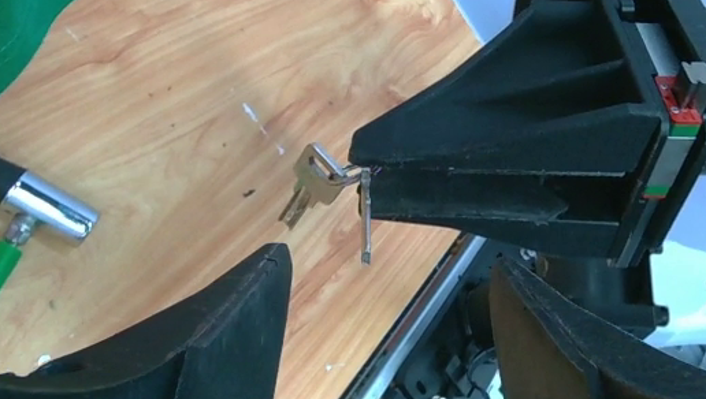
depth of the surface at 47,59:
32.8 cm
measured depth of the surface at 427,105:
16.9 cm
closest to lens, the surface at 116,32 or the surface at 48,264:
the surface at 48,264
